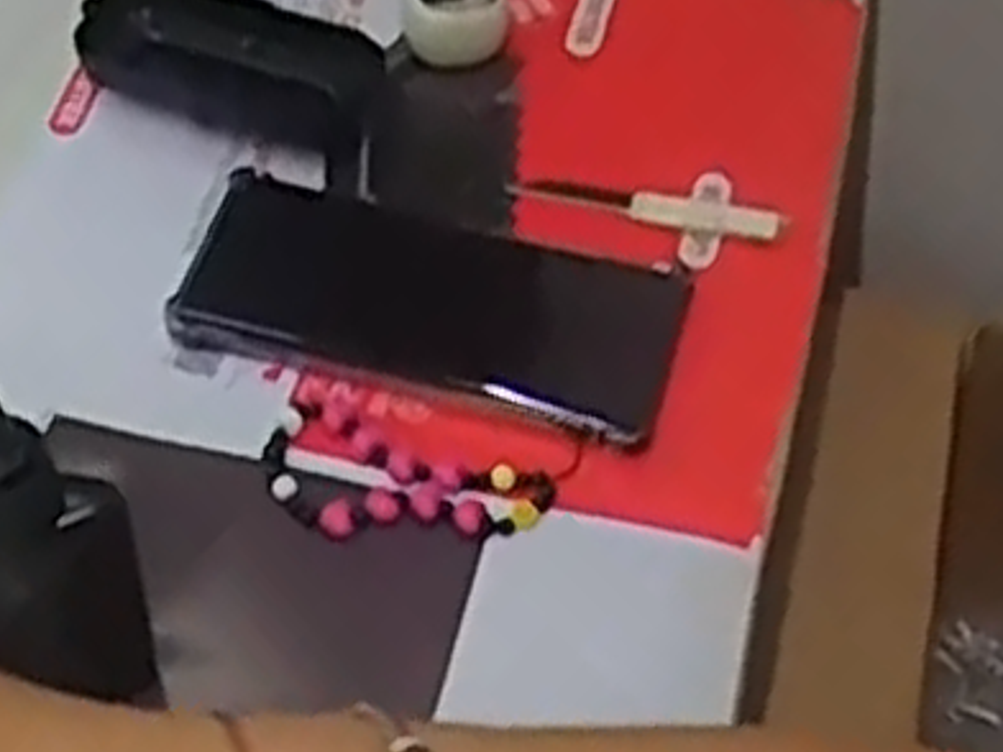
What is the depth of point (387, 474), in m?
0.546
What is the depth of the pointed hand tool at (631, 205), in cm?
61.9
